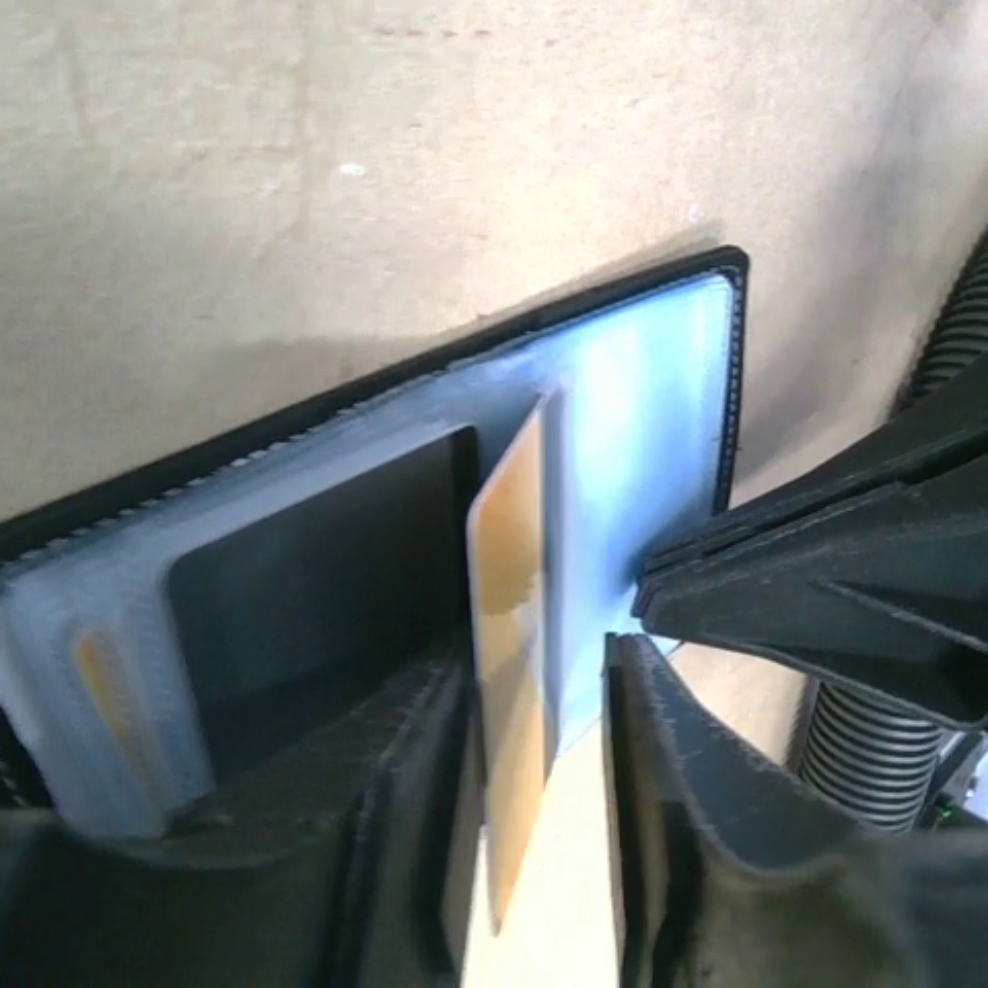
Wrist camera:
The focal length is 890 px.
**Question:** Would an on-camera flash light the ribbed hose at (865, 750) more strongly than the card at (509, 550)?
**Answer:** No.

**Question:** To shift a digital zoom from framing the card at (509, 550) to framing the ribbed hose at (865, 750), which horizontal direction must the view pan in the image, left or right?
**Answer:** Right.

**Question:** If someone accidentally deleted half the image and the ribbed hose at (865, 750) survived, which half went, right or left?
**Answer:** Left.

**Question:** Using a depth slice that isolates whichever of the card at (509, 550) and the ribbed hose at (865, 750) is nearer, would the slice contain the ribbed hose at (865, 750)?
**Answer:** No.

